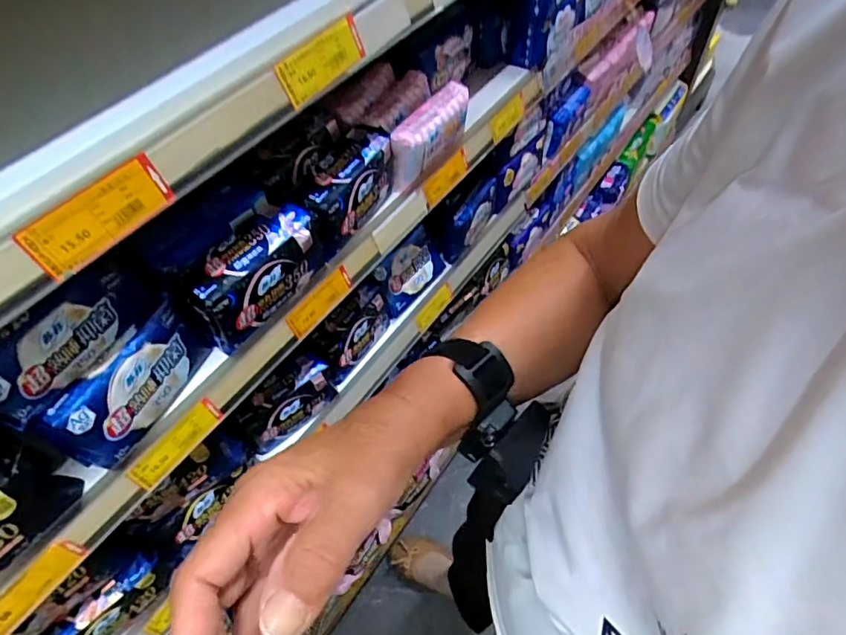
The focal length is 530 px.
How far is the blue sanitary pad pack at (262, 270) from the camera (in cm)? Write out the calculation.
Edges: (199, 319), (313, 216)
Physical span ≈ 16.4 cm
Span in the image = √((313 − 199)² + (319 − 216)²) = 154 px
Distance = focal length × physical span / span in the image = 530 × 16.4 / 154 = 56.4 cm
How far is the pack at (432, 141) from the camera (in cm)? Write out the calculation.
Edges: (469, 93), (393, 169)
Physical span ≈ 13.6 cm
Span in the image = √((469 − 393)² + (169 − 93)²) = 107 px
Distance = focal length × physical span / span in the image = 530 × 13.6 / 107 = 67.4 cm
